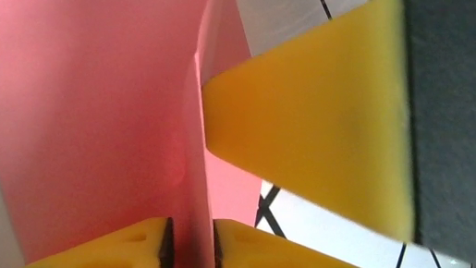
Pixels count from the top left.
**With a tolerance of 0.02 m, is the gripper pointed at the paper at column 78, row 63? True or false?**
False.

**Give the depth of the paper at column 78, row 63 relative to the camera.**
0.092 m or so.

